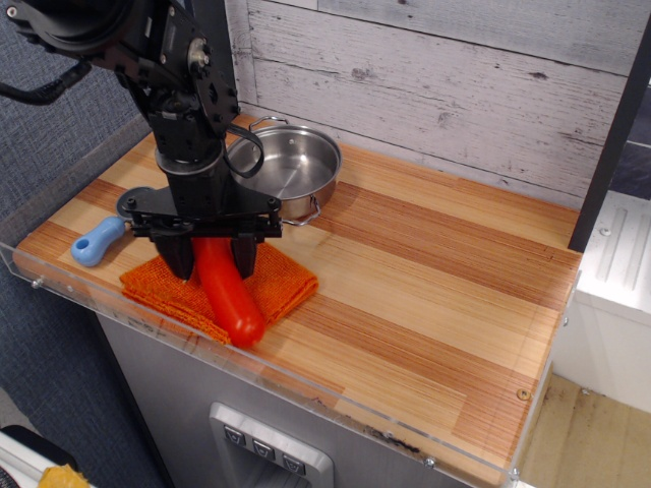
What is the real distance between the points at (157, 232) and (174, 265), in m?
0.033
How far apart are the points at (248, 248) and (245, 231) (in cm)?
1.3
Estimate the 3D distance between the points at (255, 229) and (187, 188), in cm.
5.4
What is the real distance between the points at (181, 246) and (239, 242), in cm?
5.1
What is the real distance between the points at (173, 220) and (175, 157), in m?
0.069
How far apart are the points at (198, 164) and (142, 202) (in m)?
0.067
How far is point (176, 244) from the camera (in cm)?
42.1
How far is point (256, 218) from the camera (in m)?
0.410
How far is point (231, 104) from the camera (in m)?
0.364
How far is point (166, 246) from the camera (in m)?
0.414
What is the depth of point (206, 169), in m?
0.361
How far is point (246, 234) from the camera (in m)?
0.405
